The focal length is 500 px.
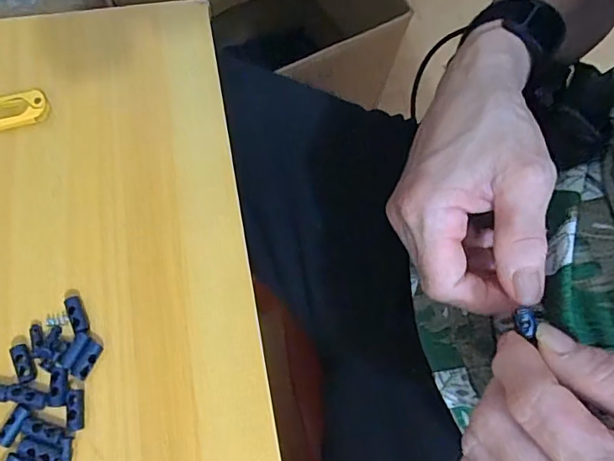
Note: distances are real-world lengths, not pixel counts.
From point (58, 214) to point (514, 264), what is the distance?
0.238 metres

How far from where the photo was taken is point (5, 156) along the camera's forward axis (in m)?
0.276

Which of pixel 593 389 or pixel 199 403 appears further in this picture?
pixel 199 403

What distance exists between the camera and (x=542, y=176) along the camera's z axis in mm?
235

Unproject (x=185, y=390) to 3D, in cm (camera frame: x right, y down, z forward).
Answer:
(-5.9, 7.8, 23.6)

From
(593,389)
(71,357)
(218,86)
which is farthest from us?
(218,86)

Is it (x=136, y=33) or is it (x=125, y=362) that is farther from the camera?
(x=136, y=33)

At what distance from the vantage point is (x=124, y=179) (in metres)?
0.284

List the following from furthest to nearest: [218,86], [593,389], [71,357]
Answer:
[218,86] > [71,357] > [593,389]

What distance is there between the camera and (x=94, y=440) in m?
0.223

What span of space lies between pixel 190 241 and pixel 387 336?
0.158 m

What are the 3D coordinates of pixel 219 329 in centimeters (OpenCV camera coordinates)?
(-4.5, 5.0, 25.0)

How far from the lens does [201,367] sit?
0.241 m

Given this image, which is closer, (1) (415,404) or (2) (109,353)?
(2) (109,353)

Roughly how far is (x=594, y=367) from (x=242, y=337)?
0.494 feet

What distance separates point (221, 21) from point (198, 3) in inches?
21.68

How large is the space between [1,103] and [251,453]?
24.3cm

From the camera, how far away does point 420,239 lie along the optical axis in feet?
0.792

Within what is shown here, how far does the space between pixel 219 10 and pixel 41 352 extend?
2.382 feet

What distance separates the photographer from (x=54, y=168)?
0.279 metres

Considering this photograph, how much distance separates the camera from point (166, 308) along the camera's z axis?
25.2 centimetres

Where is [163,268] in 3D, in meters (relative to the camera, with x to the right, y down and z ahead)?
(-0.077, 0.021, 0.262)

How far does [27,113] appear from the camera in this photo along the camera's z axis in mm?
281
